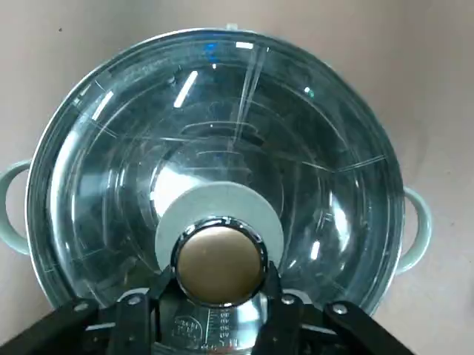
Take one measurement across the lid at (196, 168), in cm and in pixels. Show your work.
Actual span ~ 21.5 cm
Edge pixels: (33, 165), (399, 173)
Span in the image = sqrt((399 - 33)**2 + (173 - 165)**2) = 366 px
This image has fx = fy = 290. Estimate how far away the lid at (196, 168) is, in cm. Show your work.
Distance = focal length * actual span / span in the image = 290 * 21.5 / 366 = 17.0 cm
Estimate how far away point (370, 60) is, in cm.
30.6
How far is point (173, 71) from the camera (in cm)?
16.9
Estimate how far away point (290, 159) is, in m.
0.18
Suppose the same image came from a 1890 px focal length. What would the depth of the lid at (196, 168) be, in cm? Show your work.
Distance = focal length * actual span / span in the image = 1890 * 21.5 / 366 = 111.0 cm
